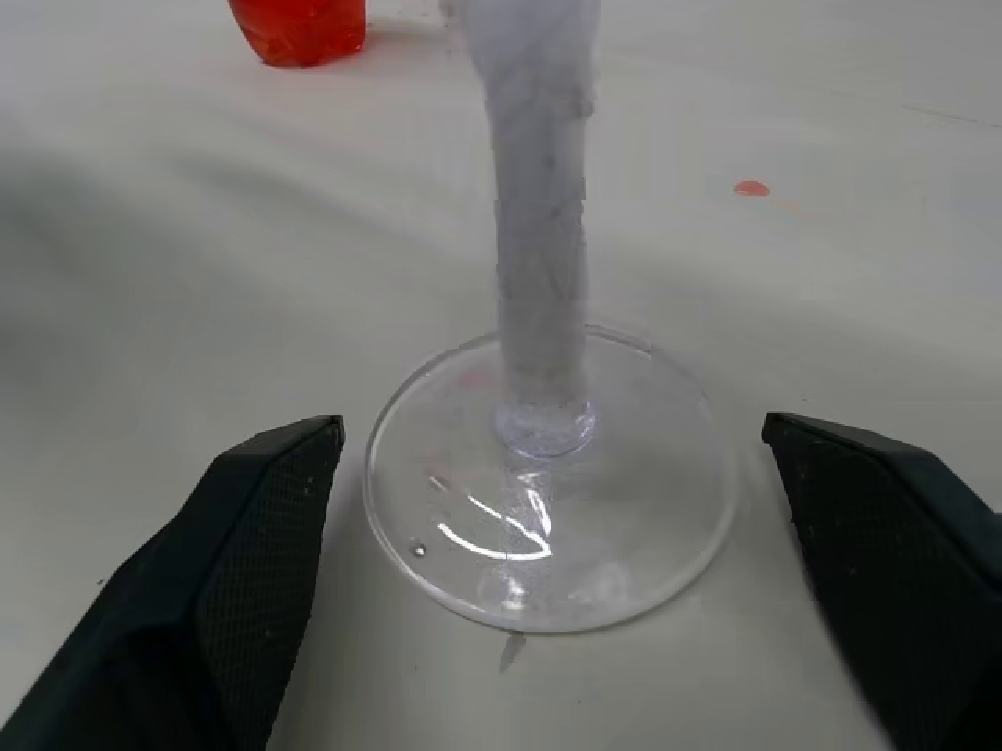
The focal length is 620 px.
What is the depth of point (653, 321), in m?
0.147
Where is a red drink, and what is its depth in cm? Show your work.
Location: (293, 32)
Edge pixels: (245, 33), (364, 33)
Apparent span = 364 - 245 = 119 px
Actual span: about 5.8 cm
Depth = focal length * actual span / apparent span = 620 * 5.8 / 119 = 30.2 cm
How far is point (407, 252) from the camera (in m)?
0.181
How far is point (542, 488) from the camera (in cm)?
11.4
